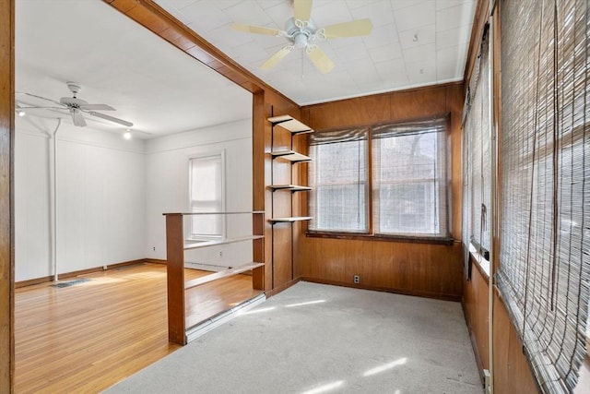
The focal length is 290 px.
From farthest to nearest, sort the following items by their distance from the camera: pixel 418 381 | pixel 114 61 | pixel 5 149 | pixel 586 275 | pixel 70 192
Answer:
pixel 70 192 > pixel 114 61 > pixel 418 381 > pixel 5 149 > pixel 586 275

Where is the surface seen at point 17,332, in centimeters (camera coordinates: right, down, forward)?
(-273, 133, 280)

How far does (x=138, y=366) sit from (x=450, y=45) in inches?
153

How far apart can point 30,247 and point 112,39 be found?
3919 mm

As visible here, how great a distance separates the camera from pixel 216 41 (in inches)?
106

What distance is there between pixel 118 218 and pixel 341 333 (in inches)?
208

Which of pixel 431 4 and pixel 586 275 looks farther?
pixel 431 4

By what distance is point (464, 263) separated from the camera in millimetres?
3240

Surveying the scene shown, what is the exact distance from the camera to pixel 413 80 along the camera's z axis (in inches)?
140

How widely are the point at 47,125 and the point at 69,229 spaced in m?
1.81

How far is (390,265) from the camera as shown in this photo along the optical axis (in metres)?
3.85

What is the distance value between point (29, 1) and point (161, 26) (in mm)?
905

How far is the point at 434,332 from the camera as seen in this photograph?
2639 millimetres

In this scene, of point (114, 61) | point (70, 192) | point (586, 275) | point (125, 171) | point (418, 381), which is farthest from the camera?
point (125, 171)

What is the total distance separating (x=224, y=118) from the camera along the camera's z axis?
202 inches

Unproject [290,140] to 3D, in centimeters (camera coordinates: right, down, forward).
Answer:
(-6, -83, 423)

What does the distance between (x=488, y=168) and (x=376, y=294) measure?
242cm

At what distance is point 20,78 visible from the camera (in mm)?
3373

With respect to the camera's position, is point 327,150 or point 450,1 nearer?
point 450,1

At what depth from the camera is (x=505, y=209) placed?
1.39 meters

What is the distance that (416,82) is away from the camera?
11.8ft

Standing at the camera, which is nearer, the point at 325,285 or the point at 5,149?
the point at 5,149

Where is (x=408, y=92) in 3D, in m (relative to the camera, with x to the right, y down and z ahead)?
(1.52, -1.39, 3.80)
